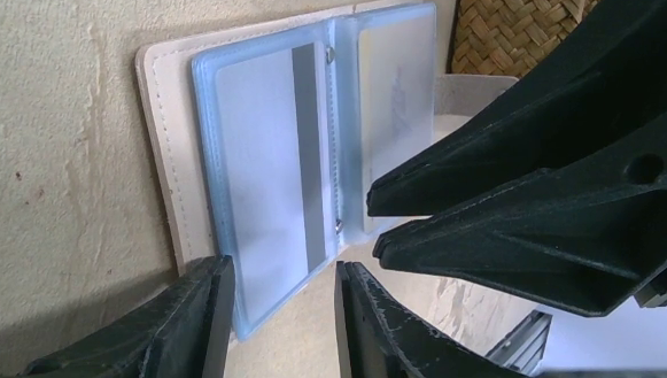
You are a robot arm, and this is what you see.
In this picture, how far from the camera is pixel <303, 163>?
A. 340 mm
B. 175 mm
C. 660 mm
B
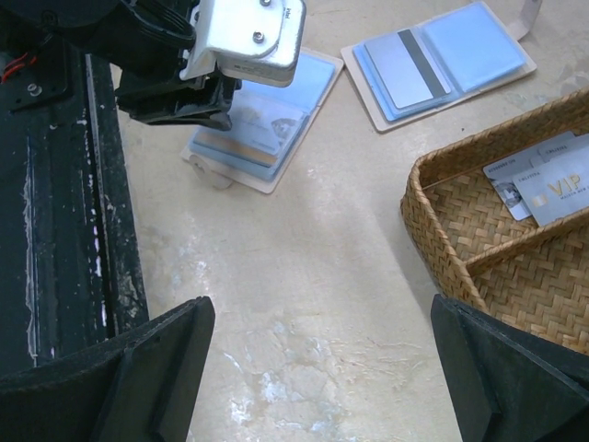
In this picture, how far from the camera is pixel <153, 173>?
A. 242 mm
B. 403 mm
B
